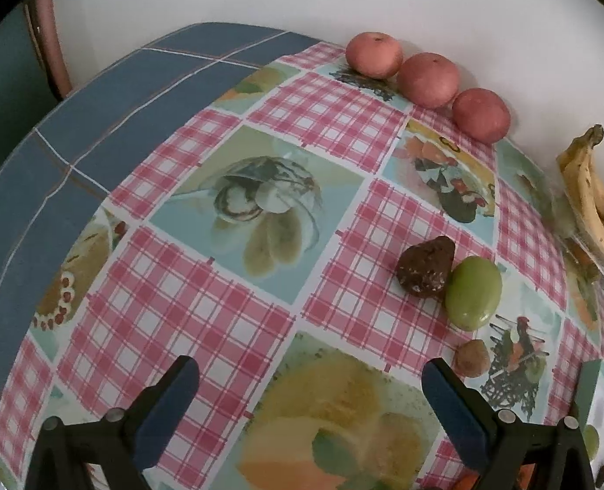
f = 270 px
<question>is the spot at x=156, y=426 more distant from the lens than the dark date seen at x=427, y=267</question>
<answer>Nope</answer>
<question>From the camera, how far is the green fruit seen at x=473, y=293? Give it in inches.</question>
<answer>5.4 inches</answer>
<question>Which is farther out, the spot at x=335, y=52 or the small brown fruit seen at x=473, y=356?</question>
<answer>The spot at x=335, y=52</answer>
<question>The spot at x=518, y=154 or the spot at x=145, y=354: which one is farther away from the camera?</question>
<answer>The spot at x=518, y=154</answer>
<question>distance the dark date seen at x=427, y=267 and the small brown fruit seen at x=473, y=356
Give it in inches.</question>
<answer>2.7 inches</answer>
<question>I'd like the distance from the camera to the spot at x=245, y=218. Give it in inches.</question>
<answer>6.9 inches</answer>
